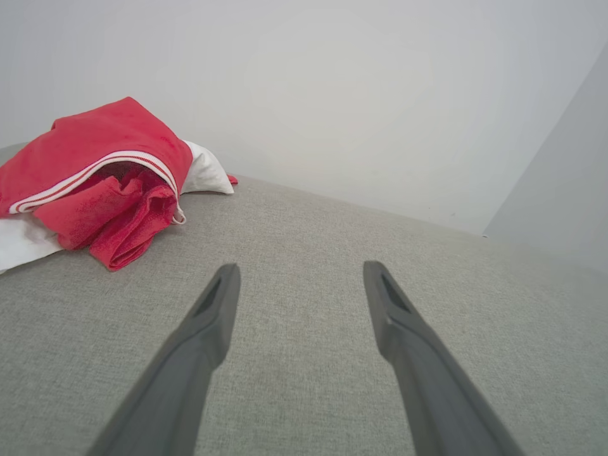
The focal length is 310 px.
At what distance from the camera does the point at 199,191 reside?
0.384 meters

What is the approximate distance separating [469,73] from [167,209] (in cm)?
61.2

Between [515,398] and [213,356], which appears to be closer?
[213,356]

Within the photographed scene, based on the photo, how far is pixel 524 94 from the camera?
608 mm

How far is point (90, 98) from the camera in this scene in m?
0.577

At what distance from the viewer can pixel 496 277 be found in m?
0.385

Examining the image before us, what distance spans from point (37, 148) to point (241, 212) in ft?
0.639

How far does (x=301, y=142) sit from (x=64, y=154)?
457 mm

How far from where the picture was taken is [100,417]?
17.5 cm

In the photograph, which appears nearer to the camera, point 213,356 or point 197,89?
point 213,356

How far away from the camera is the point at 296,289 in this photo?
0.919 feet

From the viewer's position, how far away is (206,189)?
386mm

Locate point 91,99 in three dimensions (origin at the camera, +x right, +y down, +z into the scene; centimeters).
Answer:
(-40.6, -24.7, 57.8)

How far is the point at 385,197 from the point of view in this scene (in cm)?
72.7

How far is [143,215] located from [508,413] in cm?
32.5

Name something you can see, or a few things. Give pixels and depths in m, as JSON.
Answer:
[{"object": "garment", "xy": [91, 171], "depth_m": 0.235}]

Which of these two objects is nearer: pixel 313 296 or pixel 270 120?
pixel 313 296

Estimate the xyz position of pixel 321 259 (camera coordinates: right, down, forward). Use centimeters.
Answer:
(1.8, 3.3, 32.4)
